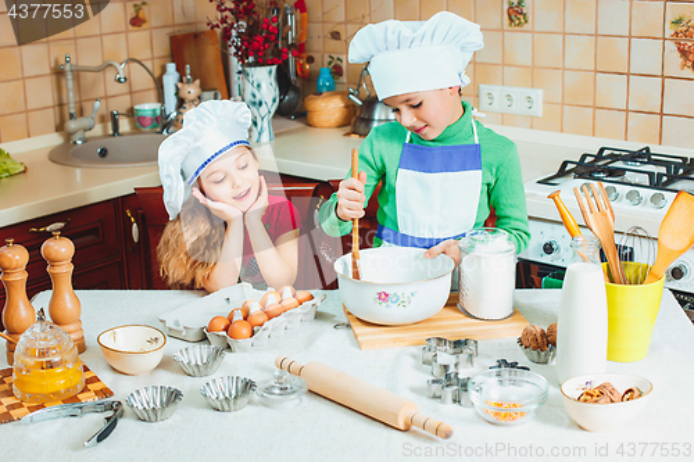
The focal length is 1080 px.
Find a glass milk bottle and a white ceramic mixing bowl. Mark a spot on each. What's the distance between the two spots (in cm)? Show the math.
Glass milk bottle: at (582, 314), depth ~ 196.3 cm
White ceramic mixing bowl: at (394, 285), depth ~ 215.1 cm
Difference across the image ~ 33.5 cm
Depth difference = 215.1 - 196.3 = 18.8 cm
Straight-line distance = sqrt(difference across the image**2 + depth difference**2) = sqrt(33.5**2 + 18.8**2) = 38.4 cm
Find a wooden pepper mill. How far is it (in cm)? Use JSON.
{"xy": [63, 287], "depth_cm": 218.9}
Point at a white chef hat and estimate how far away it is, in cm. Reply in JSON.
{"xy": [417, 53], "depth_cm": 236.5}
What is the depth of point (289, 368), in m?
2.057
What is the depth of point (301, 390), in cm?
201.0
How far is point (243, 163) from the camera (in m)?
2.473
